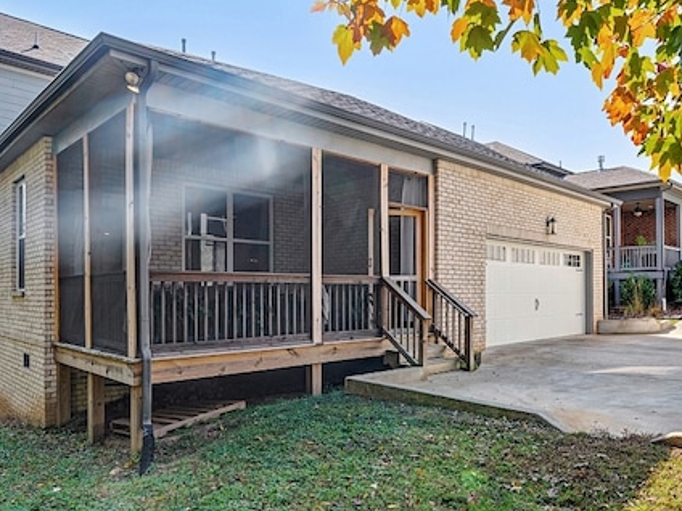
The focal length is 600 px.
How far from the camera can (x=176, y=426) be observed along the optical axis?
6.70 meters

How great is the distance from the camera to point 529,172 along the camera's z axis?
11942 millimetres

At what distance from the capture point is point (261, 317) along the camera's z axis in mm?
7436

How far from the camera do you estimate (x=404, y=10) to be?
8.03 ft

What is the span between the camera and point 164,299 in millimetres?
6628

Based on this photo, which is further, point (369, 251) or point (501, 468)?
point (369, 251)

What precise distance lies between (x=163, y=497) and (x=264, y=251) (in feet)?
20.6

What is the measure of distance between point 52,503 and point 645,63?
5408mm

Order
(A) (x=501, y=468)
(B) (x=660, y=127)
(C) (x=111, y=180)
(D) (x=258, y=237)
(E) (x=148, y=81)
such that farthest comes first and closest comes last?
1. (D) (x=258, y=237)
2. (C) (x=111, y=180)
3. (E) (x=148, y=81)
4. (A) (x=501, y=468)
5. (B) (x=660, y=127)

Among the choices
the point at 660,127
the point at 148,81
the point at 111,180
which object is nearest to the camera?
the point at 660,127

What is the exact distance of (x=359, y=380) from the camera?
7.62m

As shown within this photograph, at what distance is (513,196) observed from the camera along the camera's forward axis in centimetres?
1171

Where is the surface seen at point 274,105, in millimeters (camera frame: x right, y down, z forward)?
(-765, -1747, 6963)

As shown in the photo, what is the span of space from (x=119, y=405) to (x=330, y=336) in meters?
3.27

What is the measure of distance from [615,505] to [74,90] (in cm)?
639

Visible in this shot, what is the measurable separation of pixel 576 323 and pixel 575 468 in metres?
10.6

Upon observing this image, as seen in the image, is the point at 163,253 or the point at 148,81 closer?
the point at 148,81

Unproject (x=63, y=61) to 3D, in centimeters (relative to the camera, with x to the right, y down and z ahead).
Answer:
(-526, -369, 1169)

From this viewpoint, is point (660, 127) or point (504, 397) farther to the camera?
point (504, 397)

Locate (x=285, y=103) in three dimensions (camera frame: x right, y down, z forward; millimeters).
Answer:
(-638, -1775, 6989)

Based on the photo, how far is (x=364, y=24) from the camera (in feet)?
7.50

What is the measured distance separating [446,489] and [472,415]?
2.04 meters

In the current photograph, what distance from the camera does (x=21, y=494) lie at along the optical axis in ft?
18.2
